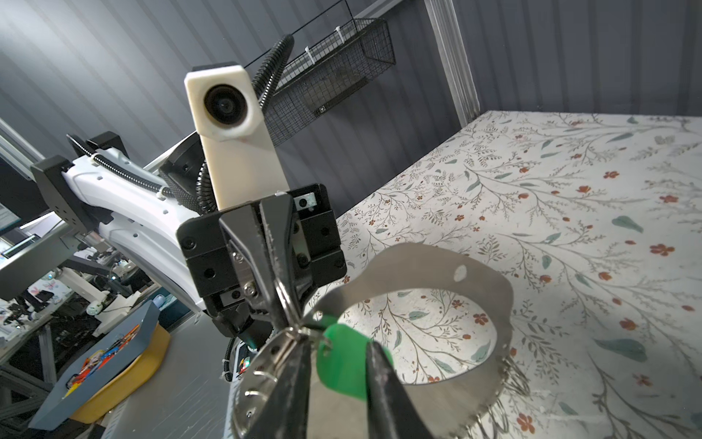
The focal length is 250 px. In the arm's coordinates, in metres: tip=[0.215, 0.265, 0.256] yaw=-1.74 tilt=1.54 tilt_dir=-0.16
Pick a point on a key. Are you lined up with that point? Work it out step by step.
Key: at (342, 368)
Spot straight below the gripper: (335, 354)
Error right in the picture ≈ 0.001 m
Error up in the picture ≈ -0.004 m
Picture right, in the arm's axes = (cos(yaw), sin(yaw)) = (cos(-1.74), sin(-1.74)) = (-0.168, -0.986)
Picture up, in the arm's axes = (-sin(yaw), cos(yaw)) = (0.986, -0.168)
Move = error right × picture right + error up × picture up = 0.001 × (-0.168, -0.986) + (-0.004) × (0.986, -0.168) = (-0.004, 0.000) m
New position = tip + move = (0.215, 0.265) + (-0.004, 0.000) = (0.211, 0.265) m
Distance to move = √((-0.004)² + 0.000²) = 0.004 m
Lined up (within 0.02 m)? 0.004 < 0.02, so yes
